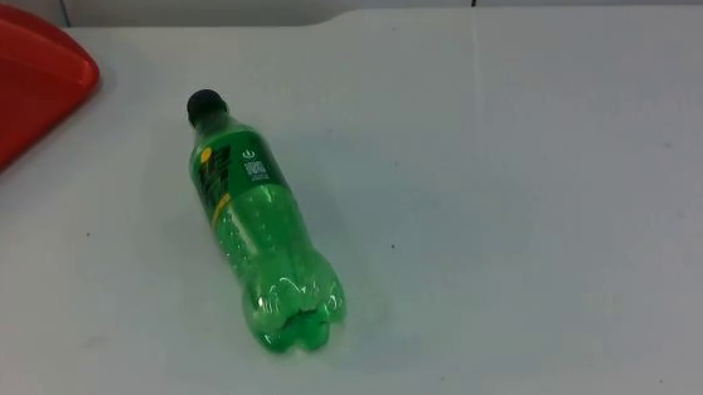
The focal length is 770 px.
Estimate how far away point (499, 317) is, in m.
0.480
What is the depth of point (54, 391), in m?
0.465
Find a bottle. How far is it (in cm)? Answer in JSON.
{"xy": [292, 298], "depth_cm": 44.8}
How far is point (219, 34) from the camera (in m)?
0.711
